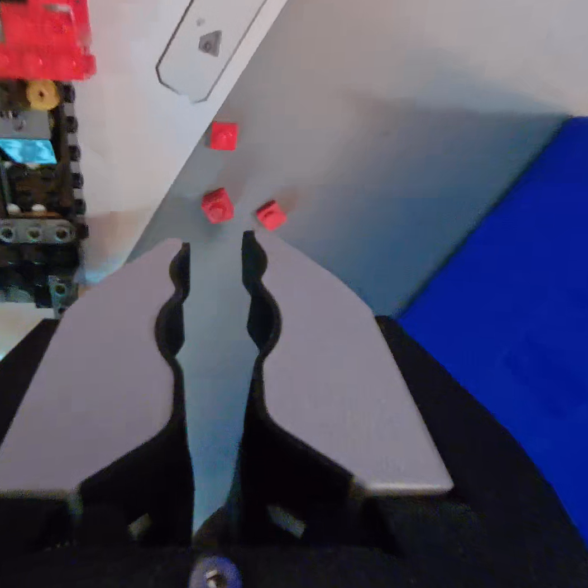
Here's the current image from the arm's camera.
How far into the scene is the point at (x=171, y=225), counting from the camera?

15.2 centimetres

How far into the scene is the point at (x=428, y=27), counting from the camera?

13.5 centimetres

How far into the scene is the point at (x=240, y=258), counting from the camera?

16.4 centimetres

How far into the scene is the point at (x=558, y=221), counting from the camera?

14.5 centimetres

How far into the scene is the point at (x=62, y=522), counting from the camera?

5.9 centimetres

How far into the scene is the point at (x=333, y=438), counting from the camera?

7.2 centimetres

